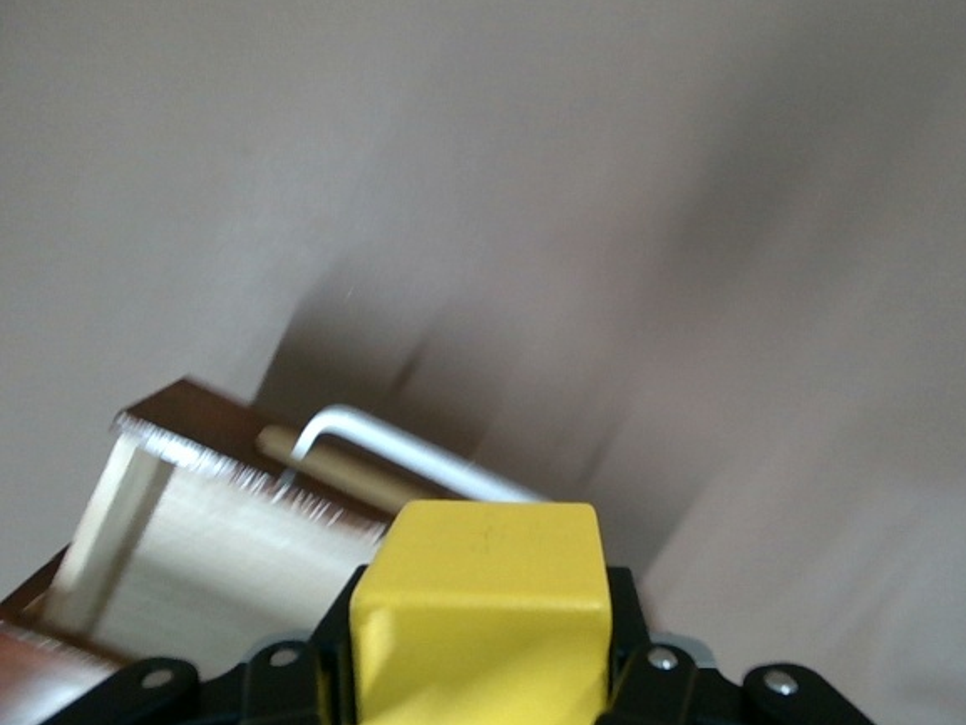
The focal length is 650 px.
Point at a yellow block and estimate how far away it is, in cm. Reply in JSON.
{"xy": [481, 600], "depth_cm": 12.5}
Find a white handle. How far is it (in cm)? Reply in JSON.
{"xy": [344, 422], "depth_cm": 36.1}
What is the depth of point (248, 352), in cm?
49.9
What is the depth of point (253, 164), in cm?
46.1
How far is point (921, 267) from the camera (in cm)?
50.9
